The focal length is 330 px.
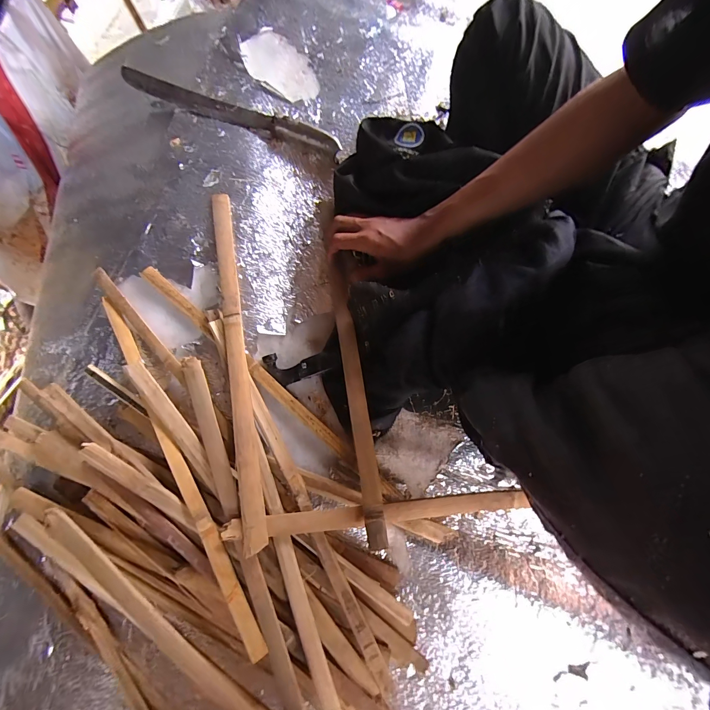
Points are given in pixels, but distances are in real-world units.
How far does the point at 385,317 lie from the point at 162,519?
1.227 feet

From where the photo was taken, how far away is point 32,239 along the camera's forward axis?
2.994ft

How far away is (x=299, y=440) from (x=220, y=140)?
0.517 metres

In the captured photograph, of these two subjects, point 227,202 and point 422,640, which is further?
point 227,202

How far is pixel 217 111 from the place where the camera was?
57.1 centimetres

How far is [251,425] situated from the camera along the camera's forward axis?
1.376 feet

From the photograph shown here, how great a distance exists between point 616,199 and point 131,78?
81.2 centimetres

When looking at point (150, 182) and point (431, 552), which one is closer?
point (431, 552)

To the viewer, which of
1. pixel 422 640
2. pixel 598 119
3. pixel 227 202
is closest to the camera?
pixel 598 119

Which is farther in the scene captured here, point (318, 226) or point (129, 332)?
point (318, 226)

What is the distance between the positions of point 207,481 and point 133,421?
135mm

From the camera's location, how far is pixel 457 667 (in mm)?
434

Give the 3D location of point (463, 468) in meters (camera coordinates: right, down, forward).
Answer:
(0.158, 0.167, 0.488)

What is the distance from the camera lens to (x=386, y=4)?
0.700 m

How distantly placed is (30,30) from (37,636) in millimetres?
1179

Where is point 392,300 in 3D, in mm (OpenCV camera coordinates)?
(47, -71, 433)

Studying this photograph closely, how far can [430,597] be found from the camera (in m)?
0.441

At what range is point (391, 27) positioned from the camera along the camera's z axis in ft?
2.219

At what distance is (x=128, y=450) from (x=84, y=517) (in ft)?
0.322

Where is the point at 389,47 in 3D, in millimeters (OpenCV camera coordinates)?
(66, -612, 662)

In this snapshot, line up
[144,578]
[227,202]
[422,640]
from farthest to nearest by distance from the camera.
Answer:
[227,202] > [422,640] > [144,578]

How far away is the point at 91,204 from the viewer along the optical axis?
560 millimetres

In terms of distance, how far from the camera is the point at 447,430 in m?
0.496
